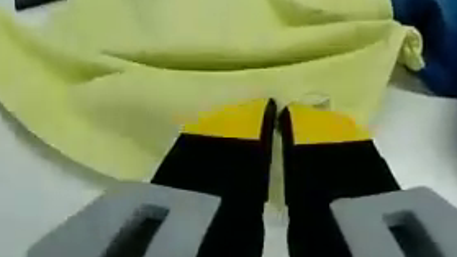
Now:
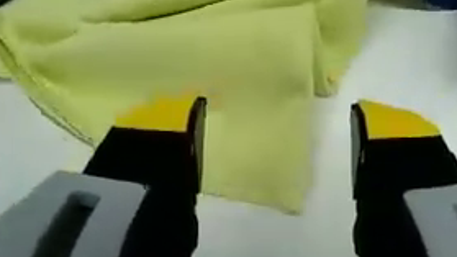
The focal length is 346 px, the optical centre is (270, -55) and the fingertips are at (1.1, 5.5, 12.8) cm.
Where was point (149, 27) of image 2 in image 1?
[181, 76]
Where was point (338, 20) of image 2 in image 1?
[360, 99]
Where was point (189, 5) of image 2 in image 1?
[223, 64]
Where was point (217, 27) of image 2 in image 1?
[248, 89]
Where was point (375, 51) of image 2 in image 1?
[384, 123]
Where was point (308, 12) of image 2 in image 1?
[336, 89]
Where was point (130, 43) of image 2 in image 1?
[158, 88]
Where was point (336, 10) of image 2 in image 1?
[360, 91]
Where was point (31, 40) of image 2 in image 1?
[60, 60]
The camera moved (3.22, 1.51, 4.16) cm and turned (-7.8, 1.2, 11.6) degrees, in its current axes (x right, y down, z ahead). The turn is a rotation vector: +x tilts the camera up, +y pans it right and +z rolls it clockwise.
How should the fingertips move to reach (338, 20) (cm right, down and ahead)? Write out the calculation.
Match in image 1: (360, 99)
Lens distortion: too large to triangulate
Estimated depth ≈ 16.4 cm
Right of the camera ≈ 3.3 cm
Down from the camera ≈ 3.7 cm
From the fingertips = (right, down, depth) − fingertips = (3.3, 3.7, 16.4) − (1.1, 5.5, 12.8) = (2.2, -1.8, 3.6) cm
If I closed now, would that point be between the fingertips? no
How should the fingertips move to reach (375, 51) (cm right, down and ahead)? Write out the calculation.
Match in image 1: (384, 123)
Lens distortion: too large to triangulate
Estimated depth ≈ 16.1 cm
Right of the camera ≈ 5.3 cm
Down from the camera ≈ 5.3 cm
From the fingertips = (right, down, depth) − fingertips = (5.3, 5.3, 16.1) − (1.1, 5.5, 12.8) = (4.2, -0.2, 3.3) cm
If I closed now, would that point be between the fingertips? no
